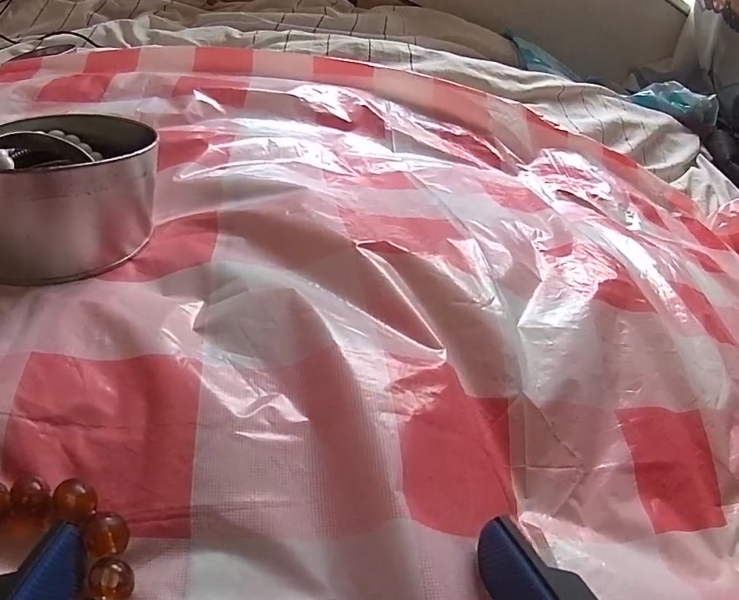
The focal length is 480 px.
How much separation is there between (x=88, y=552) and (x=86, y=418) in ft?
0.124

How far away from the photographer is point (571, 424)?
0.165 metres

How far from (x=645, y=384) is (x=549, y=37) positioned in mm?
1071

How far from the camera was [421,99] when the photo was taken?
0.436 metres

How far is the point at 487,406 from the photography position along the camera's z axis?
0.508ft

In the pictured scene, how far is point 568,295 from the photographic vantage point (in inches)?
8.52

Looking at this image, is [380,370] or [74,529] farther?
[380,370]

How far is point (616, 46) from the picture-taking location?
3.216 feet

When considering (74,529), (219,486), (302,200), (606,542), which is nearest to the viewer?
(74,529)

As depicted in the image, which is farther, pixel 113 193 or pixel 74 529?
pixel 113 193

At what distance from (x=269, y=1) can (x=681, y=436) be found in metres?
0.864

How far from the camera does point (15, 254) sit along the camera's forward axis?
15.0cm

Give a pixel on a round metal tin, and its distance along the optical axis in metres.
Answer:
[54,212], 0.150 metres

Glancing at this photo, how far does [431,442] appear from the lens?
127mm

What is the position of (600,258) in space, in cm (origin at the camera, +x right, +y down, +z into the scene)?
(13.5, -2.9, 25.8)

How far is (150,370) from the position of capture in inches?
5.00

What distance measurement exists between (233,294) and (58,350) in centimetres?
6.3

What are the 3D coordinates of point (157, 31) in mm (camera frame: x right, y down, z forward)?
(-275, -402, 568)
